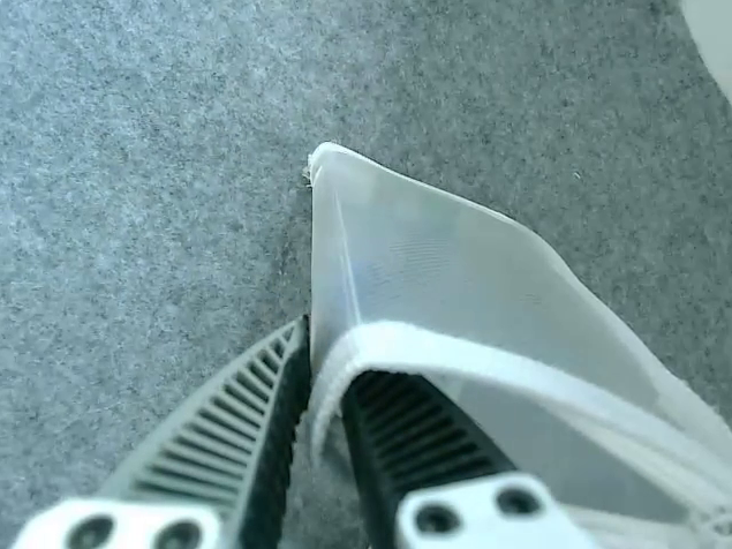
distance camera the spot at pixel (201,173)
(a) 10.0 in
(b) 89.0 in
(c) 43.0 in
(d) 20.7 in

(a)

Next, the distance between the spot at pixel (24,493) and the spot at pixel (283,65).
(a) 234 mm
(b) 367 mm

(a)

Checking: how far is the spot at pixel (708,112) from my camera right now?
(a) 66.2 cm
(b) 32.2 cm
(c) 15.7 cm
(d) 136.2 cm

(b)

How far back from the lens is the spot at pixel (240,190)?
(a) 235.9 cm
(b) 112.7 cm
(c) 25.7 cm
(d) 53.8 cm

(c)

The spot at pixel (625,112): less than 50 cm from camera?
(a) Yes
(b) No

(a)

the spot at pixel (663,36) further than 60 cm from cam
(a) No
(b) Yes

(a)

